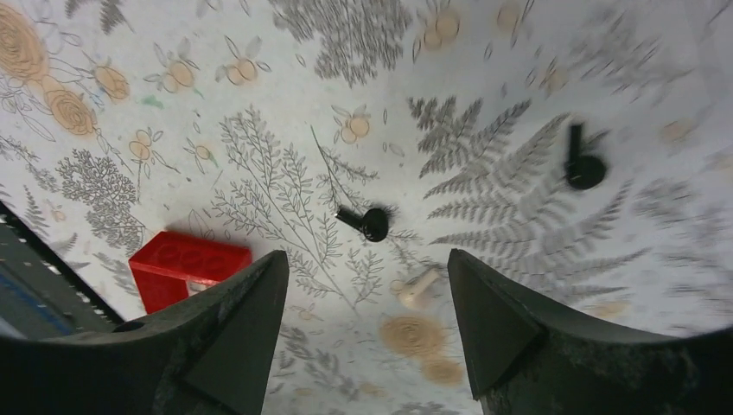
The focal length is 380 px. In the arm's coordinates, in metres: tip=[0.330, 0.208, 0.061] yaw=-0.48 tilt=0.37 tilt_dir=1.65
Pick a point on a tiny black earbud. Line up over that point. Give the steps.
Tiny black earbud: pixel (372, 224)
Spot straight below the gripper: (392, 184)
Offset right in the image ≈ -0.009 m
Offset up in the image ≈ -0.020 m
Image right, in the arm's axes = (cos(yaw), sin(yaw)) = (cos(-0.48), sin(-0.48)) = (0.887, -0.462)
Image up, in the arm's axes = (-sin(yaw), cos(yaw)) = (0.462, 0.887)
Move = offset right * image right + offset up * image up = -0.009 * (0.887, -0.462) + (-0.020) * (0.462, 0.887) = (-0.017, -0.014) m
Goal = tip + move = (0.330, 0.208) + (-0.017, -0.014) = (0.313, 0.194) m
Length of the move = sqrt((-0.017)^2 + (-0.014)^2) = 0.022 m
Already lined up (within 0.02 m)? 0.022 >= 0.02, so no
